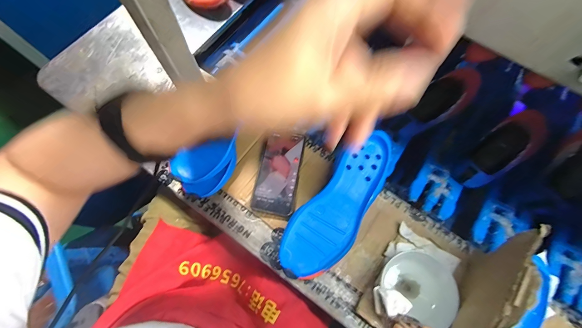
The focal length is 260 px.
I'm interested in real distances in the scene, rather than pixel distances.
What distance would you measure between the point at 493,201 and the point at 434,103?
0.785 feet

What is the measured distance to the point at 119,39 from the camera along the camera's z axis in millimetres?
638

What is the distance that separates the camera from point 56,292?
23.73 inches

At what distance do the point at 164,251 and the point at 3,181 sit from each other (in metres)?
0.335

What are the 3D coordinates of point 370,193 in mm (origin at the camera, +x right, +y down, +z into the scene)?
(130, 48, 426)

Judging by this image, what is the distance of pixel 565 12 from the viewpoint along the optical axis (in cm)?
18.1

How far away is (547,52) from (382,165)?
0.807 ft

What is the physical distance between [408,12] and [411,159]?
0.635 metres

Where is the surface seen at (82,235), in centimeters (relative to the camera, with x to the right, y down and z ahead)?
(-73.3, 25.1, 91.1)

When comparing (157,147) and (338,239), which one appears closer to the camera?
(157,147)

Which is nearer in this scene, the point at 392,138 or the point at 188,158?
the point at 188,158

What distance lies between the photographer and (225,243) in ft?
1.851

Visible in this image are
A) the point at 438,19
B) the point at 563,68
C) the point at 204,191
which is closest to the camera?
the point at 438,19

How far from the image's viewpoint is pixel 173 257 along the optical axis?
50.7 centimetres

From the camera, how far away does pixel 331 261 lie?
1.349 ft

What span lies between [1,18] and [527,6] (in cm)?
173.2

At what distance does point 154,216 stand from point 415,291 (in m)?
0.512

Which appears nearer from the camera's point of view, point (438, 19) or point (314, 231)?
point (438, 19)

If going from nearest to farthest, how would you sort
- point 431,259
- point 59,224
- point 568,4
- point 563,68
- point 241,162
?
point 568,4
point 563,68
point 59,224
point 431,259
point 241,162

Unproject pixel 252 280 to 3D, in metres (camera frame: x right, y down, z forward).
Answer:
(-0.075, 0.226, 0.504)

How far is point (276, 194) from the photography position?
0.468 meters

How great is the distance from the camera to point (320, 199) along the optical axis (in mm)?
421

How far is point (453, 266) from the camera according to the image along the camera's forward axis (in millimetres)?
422
